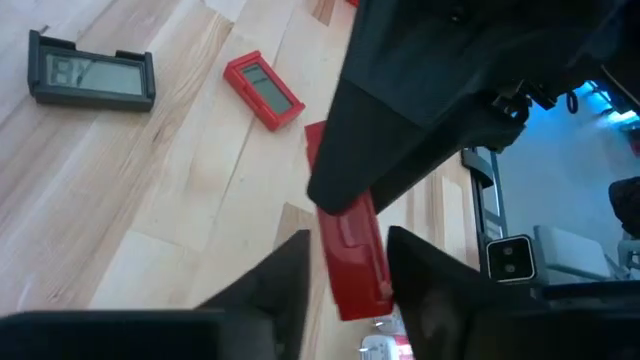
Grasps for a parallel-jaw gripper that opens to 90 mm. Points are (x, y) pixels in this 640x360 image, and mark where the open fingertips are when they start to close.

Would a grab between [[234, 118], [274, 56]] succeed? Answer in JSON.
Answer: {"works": true}

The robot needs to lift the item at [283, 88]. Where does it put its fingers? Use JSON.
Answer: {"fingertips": [[235, 50], [294, 137]]}

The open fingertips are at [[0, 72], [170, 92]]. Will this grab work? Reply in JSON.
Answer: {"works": true}

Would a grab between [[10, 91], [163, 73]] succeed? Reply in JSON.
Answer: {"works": true}

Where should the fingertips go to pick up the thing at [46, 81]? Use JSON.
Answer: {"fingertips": [[96, 43], [98, 124]]}

